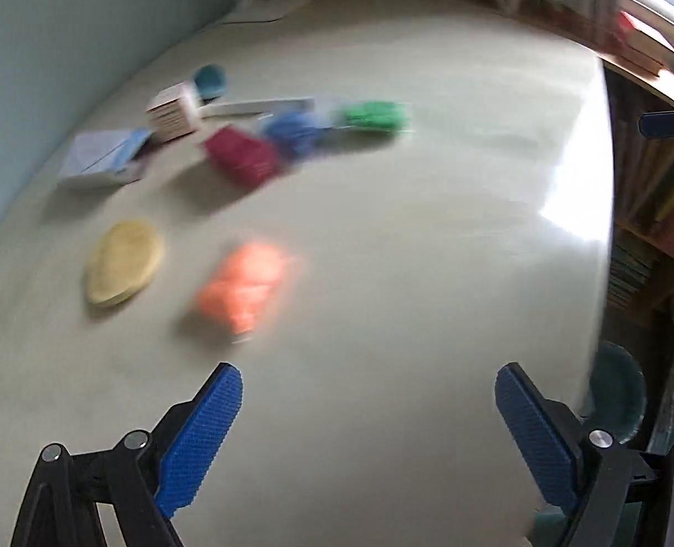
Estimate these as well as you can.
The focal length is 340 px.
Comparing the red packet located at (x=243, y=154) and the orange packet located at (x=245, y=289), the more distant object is the red packet.
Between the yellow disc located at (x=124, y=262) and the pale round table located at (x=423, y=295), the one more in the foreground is the pale round table.
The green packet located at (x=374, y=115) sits 0.249 m from the camera.
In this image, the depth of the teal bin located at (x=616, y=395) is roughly 0.607 m.
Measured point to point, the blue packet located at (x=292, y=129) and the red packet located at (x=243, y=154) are 0.047 m apart.
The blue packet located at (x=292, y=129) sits 0.253 m from the camera.
